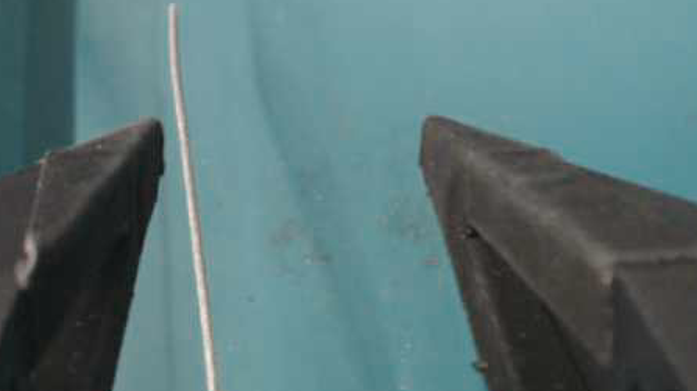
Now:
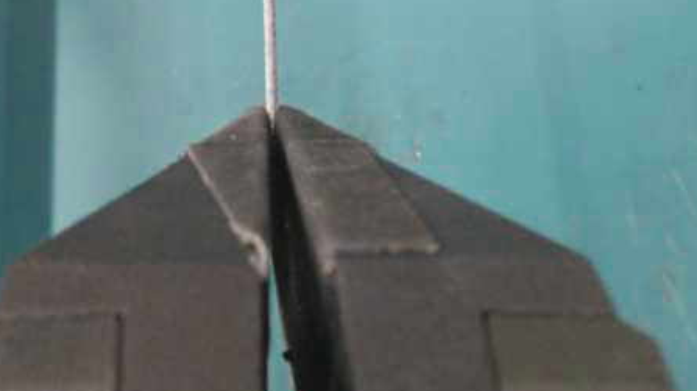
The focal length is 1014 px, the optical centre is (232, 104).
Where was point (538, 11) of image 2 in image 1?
[593, 86]
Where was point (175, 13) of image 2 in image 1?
[199, 102]
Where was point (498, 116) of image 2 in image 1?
hidden
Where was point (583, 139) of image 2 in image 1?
hidden
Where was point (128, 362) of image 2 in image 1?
on the gripper
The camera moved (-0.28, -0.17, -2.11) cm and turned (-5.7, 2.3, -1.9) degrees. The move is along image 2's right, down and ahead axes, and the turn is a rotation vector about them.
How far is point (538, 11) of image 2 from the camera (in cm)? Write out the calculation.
Match in image 1: (593, 86)
Lens distortion: small
Without the rotation = (593, 86) rotated by (5.7, -2.3, 1.9) degrees = (552, -3)
Shift in x = 552 - 538 = 14 px
Pixels from centre = 552 - 232 = 320 px
Depth = (focal length * move right - pixels from centre * move ahead) / shift = (1014 * (-0.28) - 320 * (-2.11)) / 14 = (-283.92 - (-675.2)) / 14 = 391.28 / 14 = 27.9 cm
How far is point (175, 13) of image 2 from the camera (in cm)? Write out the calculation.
Match in image 1: (199, 102)
Lens distortion: small
Without the rotation = (199, 102) rotated by (5.7, -2.3, 1.9) degrees = (160, -1)
Shift in x = 160 - 175 = -15 px
Pixels from centre = 160 - 232 = -72 px
Depth = (focal length * move right - pixels from centre * move ahead) / shift = (1014 * (-0.28) - (-72) * (-2.11)) / (-15) = (-283.92 - 151.92) / (-15) = -435.84 / (-15) = 29.1 cm
